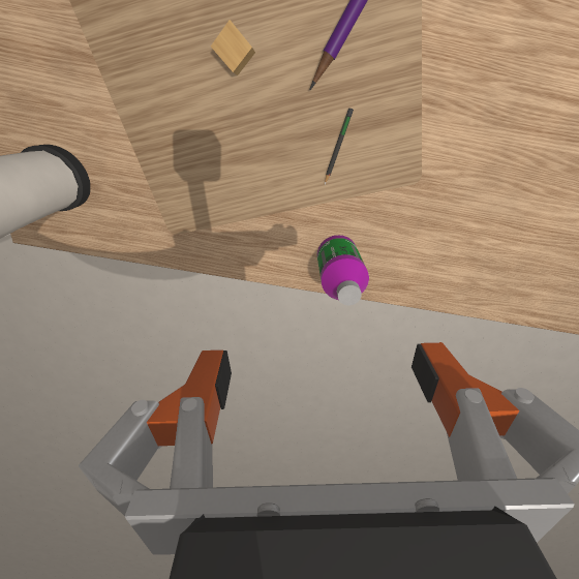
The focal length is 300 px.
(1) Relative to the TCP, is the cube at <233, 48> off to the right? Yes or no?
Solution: no
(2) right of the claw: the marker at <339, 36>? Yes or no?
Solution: yes
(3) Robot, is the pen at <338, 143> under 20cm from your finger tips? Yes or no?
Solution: no
